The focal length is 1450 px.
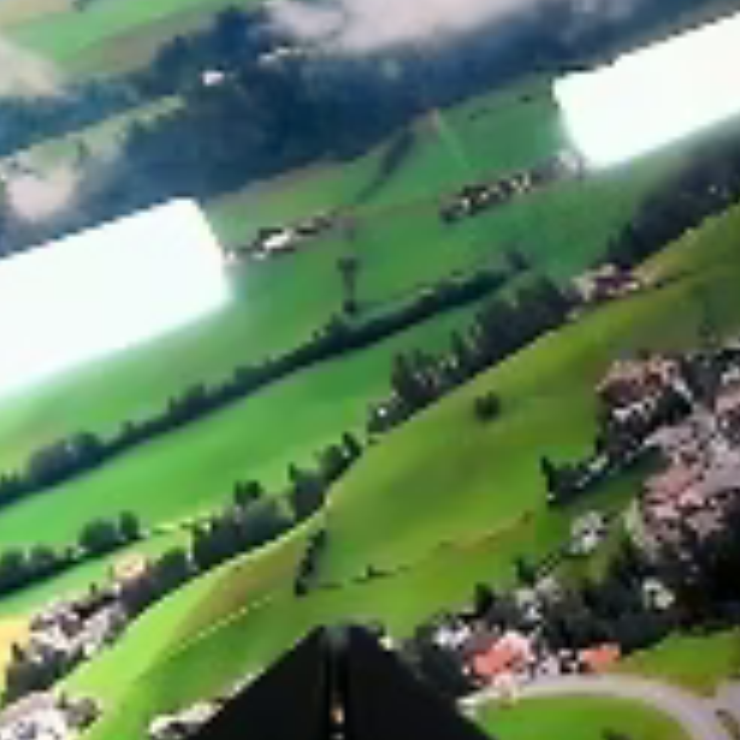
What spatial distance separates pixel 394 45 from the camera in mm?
734

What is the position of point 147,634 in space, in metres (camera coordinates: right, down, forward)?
(-0.089, 0.106, 0.572)

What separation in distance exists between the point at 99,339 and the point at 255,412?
74 millimetres

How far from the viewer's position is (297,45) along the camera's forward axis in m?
0.710

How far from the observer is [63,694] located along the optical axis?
139 mm

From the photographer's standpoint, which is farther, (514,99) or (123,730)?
(514,99)

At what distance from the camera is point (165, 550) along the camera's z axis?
58.9 centimetres

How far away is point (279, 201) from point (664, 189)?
0.217 m

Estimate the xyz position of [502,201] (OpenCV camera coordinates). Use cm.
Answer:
(6.5, -8.3, 72.5)

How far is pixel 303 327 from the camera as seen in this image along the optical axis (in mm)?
654

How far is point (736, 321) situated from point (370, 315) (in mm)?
203

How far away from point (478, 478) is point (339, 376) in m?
0.079

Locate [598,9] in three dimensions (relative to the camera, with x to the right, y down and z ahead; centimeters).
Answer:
(12.2, -19.4, 79.8)

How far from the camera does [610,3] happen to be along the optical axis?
0.803 m

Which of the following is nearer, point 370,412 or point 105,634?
point 105,634

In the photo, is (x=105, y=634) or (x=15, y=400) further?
(x=15, y=400)

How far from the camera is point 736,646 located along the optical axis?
0.667 m

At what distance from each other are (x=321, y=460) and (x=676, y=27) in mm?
347

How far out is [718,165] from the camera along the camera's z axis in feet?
2.587

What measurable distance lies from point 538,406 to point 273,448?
13.6 cm

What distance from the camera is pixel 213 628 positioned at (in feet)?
1.918
